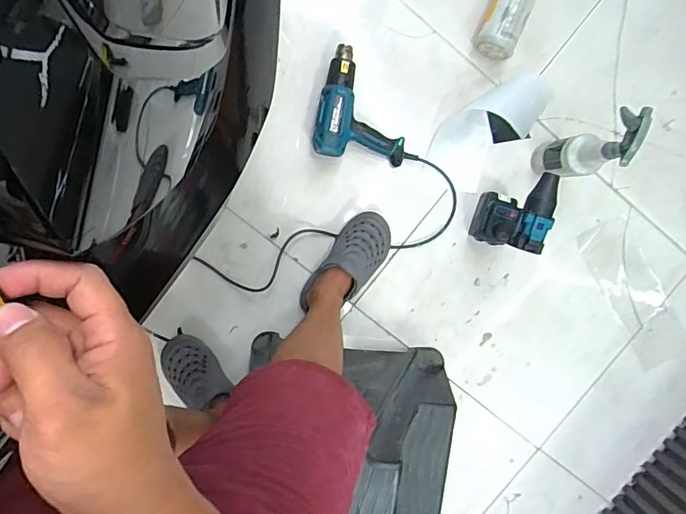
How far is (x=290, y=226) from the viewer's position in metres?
1.056

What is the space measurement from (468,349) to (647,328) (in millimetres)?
498

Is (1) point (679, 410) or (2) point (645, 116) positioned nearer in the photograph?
(2) point (645, 116)

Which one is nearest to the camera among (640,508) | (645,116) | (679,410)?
(645,116)

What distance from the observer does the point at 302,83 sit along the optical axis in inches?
40.34

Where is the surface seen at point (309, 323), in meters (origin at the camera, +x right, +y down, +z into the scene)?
(-0.060, 0.120, 0.841)

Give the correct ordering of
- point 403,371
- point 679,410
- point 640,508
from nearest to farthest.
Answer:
point 403,371 → point 640,508 → point 679,410

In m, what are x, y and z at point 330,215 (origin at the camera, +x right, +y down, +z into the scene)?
(-0.028, -0.096, 1.069)

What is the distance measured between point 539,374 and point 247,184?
84.3 centimetres

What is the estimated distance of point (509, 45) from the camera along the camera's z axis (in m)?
1.014

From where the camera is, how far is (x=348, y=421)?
1.907 ft

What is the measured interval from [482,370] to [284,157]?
0.693 metres

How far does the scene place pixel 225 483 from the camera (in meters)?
0.437

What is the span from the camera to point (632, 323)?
1203mm

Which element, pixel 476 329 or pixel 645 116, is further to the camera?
pixel 476 329

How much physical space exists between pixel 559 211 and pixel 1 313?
121.6 cm

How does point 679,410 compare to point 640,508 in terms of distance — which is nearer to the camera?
point 640,508

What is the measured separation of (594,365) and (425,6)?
0.960 m

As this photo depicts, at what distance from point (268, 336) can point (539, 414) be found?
69.9cm

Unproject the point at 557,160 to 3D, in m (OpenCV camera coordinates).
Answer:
(0.477, -0.215, 1.036)

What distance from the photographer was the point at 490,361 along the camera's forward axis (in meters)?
1.133

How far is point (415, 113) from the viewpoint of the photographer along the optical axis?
106.4 cm

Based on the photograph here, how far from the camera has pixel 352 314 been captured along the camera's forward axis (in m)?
1.089
